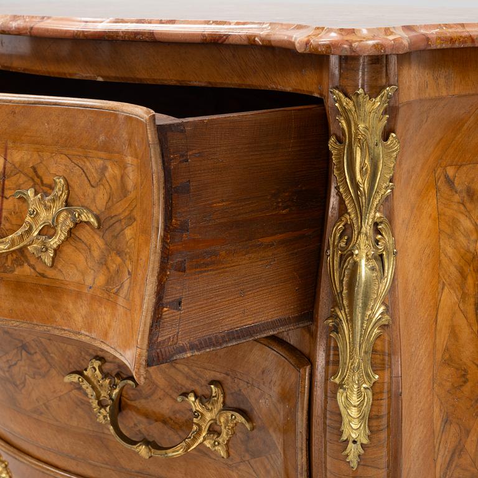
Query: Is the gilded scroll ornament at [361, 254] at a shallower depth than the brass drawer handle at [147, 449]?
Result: Yes.
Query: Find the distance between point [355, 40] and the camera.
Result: About 761 mm.
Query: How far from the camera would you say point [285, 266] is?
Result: About 879 mm.
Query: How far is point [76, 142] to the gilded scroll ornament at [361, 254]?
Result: About 217 mm.
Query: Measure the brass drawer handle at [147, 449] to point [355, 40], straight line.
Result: About 440 mm.
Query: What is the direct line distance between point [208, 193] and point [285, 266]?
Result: About 100 mm.
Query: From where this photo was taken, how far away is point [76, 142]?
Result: About 826 mm.
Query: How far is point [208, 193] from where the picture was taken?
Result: About 814 mm.
